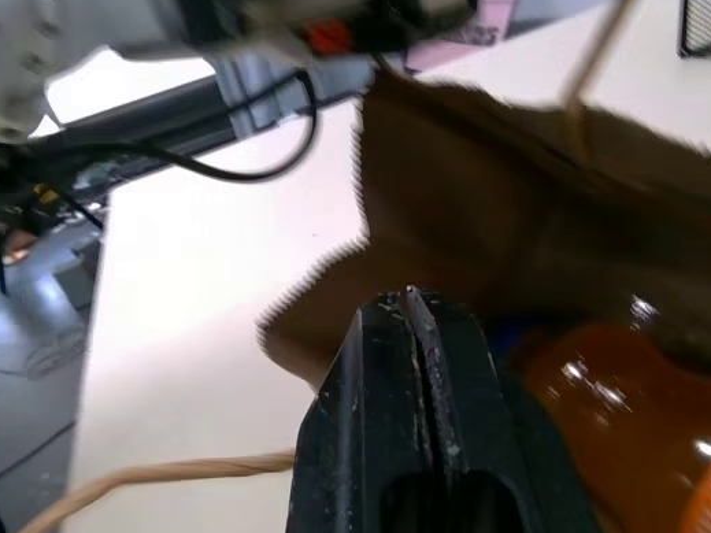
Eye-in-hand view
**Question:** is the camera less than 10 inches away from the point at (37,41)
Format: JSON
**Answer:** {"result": true}

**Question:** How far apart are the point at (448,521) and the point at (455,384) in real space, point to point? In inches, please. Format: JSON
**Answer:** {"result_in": 0.6}

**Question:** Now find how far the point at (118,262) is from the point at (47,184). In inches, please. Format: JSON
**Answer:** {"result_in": 10.4}

